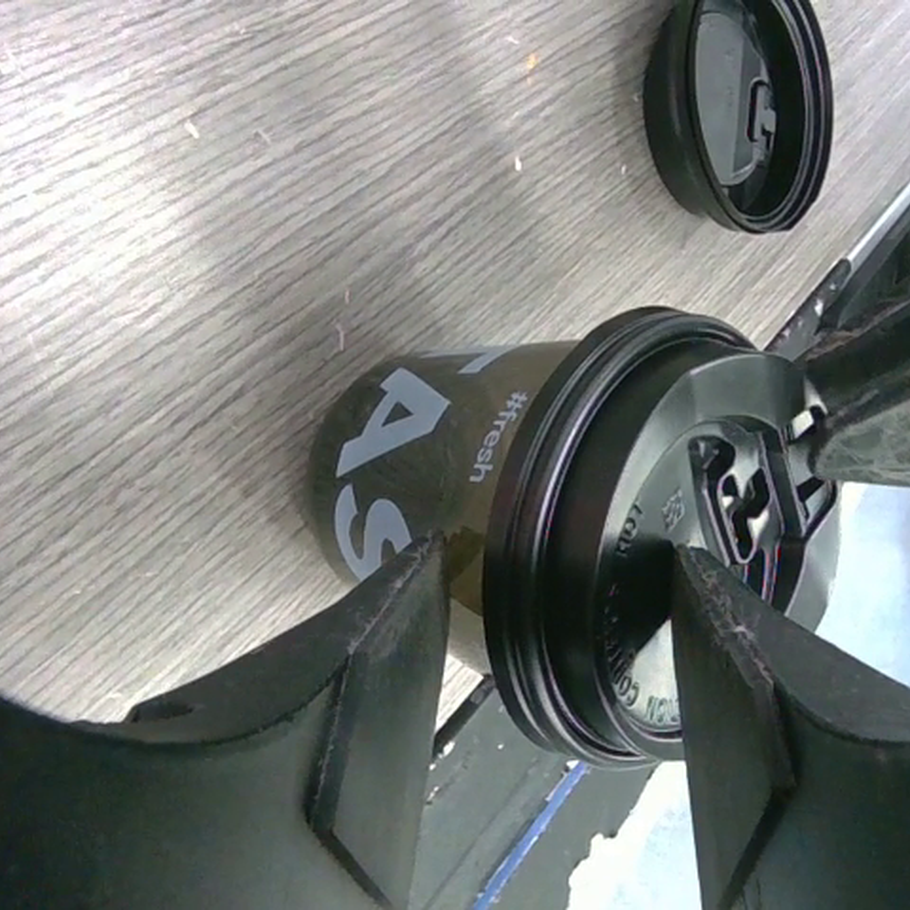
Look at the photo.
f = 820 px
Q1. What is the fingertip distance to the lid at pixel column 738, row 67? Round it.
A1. 22cm, roughly.

